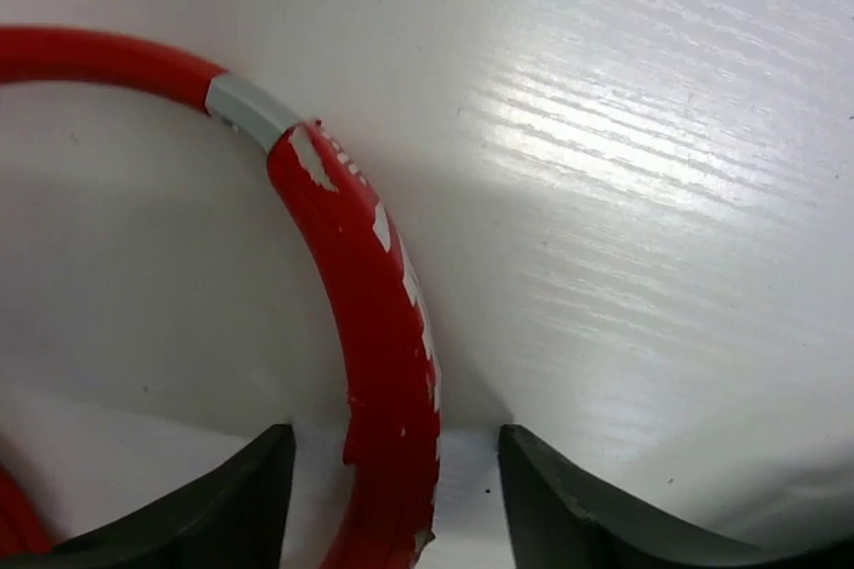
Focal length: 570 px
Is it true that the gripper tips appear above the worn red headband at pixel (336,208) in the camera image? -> no
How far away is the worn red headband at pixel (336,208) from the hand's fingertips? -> 6.8 cm
